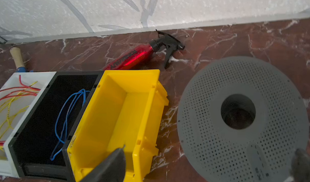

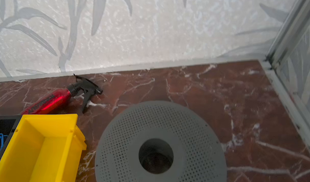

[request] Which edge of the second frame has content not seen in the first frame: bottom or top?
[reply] Top.
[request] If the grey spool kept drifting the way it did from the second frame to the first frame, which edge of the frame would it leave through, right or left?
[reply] Right.
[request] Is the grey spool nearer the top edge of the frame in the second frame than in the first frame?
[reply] No.
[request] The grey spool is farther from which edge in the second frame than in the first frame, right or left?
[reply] Right.
